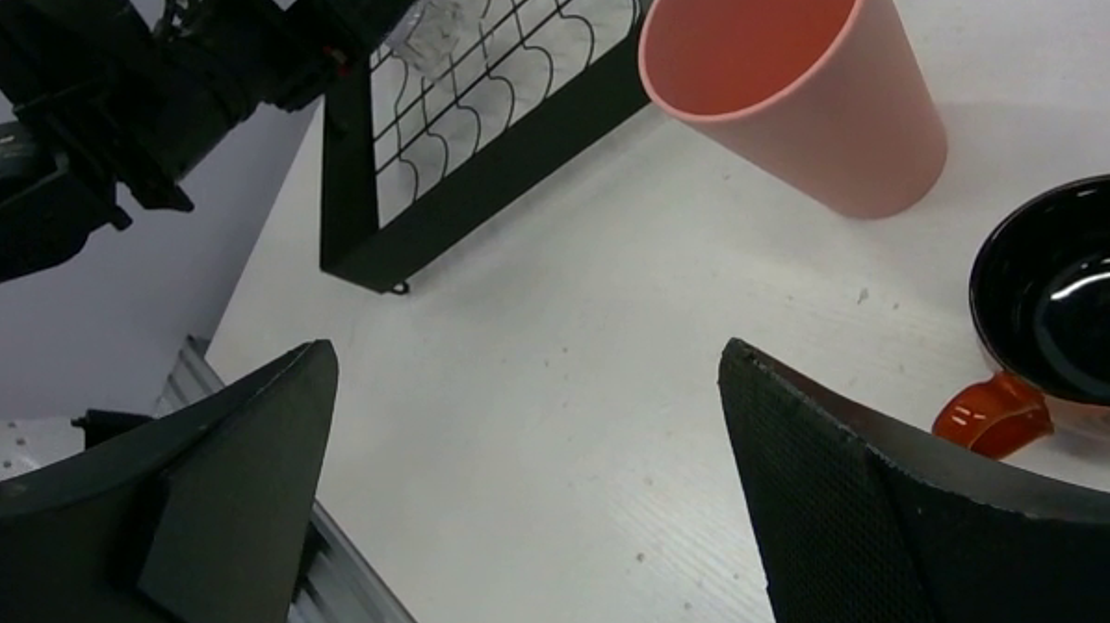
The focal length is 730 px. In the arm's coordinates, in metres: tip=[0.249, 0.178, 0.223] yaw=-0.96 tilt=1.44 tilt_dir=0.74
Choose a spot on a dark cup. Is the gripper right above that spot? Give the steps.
Dark cup: at (1042, 267)
Spot straight below the gripper: (897, 487)
Error right in the image ≈ 0.073 m
Error up in the image ≈ 0.056 m
Image right, in the arm's axes = (cos(yaw), sin(yaw)) = (cos(-0.96), sin(-0.96)) = (0.574, -0.819)
Image up, in the arm's axes = (-sin(yaw), cos(yaw)) = (0.819, 0.574)
Move = error right · image right + error up · image up = 0.073 · (0.574, -0.819) + 0.056 · (0.819, 0.574) = (0.088, -0.028) m
Target = tip + move = (0.249, 0.178) + (0.088, -0.028) = (0.337, 0.150) m
Length of the move = √(0.088² + (-0.028)²) = 0.092 m
Lined up (within 0.02 m)? 0.092 ≥ 0.02, so no
